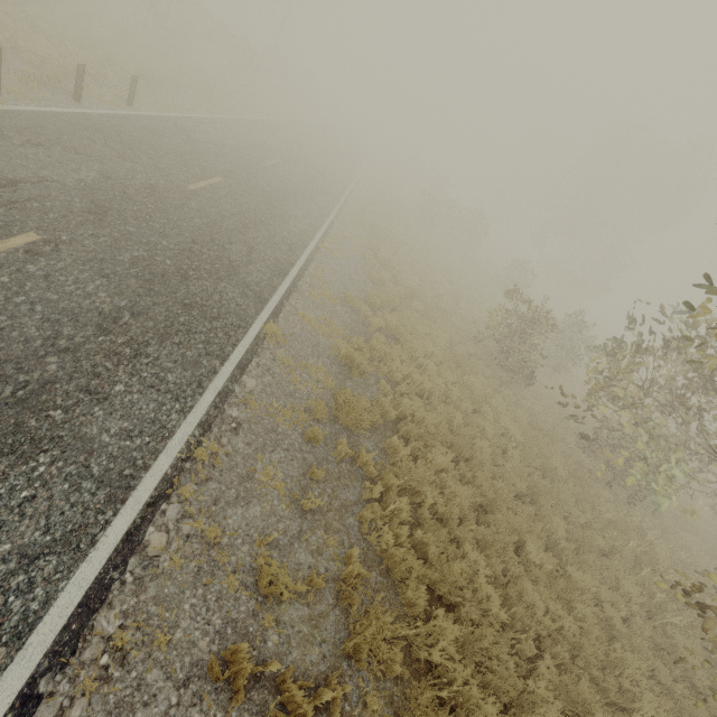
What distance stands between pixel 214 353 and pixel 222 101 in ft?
72.9

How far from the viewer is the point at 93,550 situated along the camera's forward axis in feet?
11.6

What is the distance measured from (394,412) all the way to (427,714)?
4886mm

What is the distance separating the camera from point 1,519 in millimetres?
3281

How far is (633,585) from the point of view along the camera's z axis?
8633 millimetres

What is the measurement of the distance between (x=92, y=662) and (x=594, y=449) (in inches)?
581

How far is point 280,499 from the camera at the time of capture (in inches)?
205

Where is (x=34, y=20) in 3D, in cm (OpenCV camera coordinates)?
(-1149, -1196, 1270)

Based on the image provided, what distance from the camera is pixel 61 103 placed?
33.0 ft

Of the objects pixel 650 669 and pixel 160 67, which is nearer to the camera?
pixel 650 669

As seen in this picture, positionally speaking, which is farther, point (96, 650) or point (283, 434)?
point (283, 434)

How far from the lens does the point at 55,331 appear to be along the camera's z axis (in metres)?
4.82

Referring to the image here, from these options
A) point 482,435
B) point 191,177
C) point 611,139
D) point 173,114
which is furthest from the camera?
point 611,139

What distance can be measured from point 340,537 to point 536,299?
113 feet

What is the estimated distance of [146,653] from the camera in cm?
334

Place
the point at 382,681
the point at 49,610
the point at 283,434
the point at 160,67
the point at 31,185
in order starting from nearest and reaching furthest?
the point at 49,610 < the point at 382,681 < the point at 283,434 < the point at 31,185 < the point at 160,67

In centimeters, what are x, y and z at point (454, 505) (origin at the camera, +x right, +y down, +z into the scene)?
(183, 281, 685)

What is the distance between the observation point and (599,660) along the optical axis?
6344mm

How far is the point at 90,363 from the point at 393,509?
5.02m

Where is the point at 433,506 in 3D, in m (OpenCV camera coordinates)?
(1.45, 2.90, 7.00)

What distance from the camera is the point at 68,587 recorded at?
10.7 feet

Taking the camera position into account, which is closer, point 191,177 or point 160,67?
point 191,177
